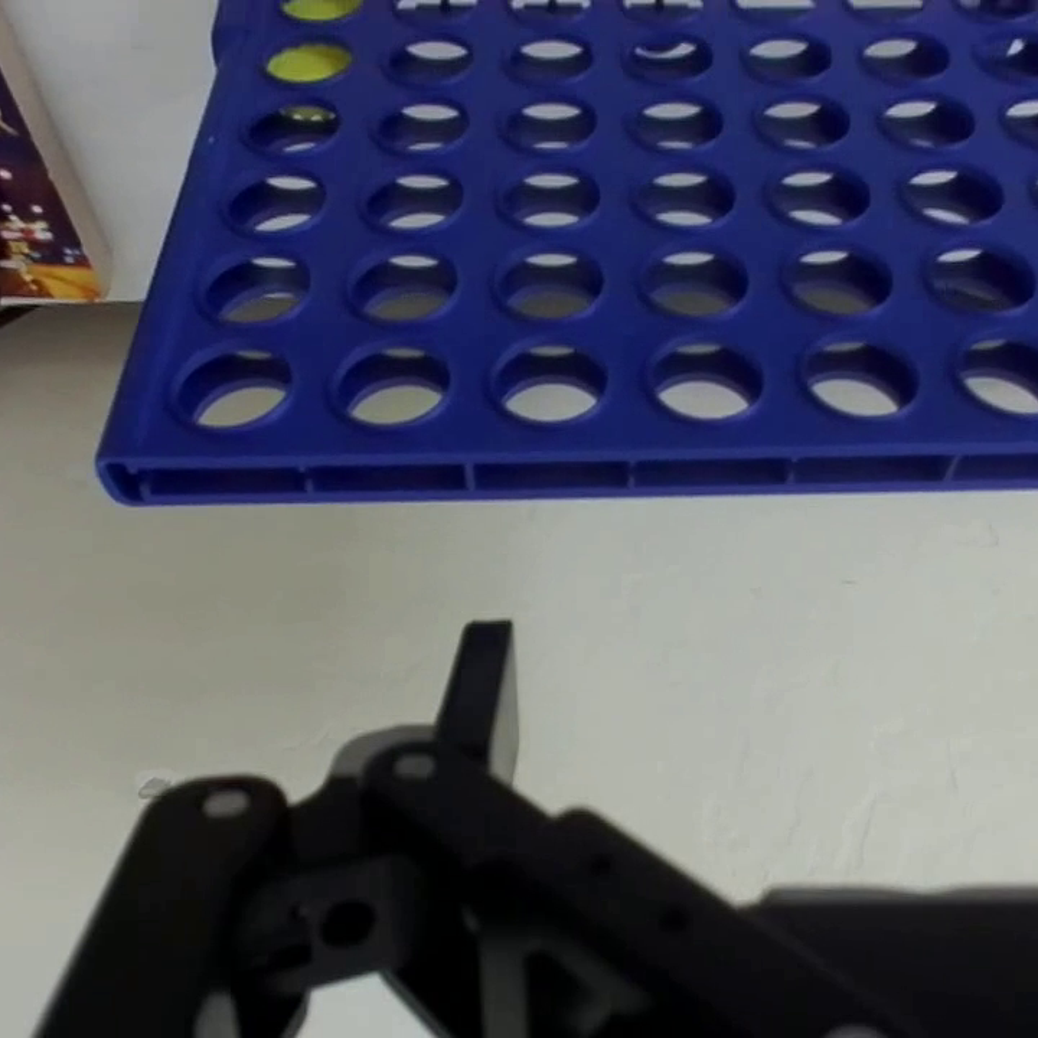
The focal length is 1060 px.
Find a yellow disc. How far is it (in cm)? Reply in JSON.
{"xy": [307, 62], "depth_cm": 30.5}
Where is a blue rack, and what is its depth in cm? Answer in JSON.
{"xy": [609, 247], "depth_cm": 25.9}
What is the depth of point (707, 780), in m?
0.426
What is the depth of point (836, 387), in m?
0.244
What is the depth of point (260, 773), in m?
0.419
